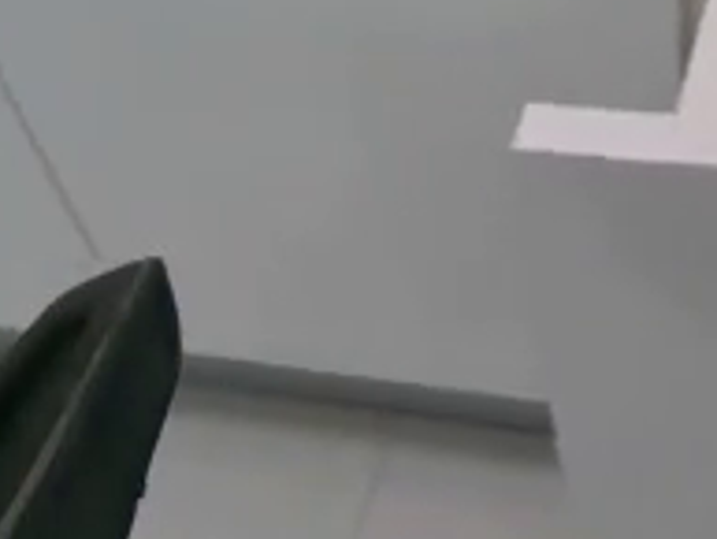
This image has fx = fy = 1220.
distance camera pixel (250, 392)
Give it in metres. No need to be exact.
0.97 m

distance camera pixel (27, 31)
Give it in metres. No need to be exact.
0.70 m

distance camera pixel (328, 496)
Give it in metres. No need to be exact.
0.90 m

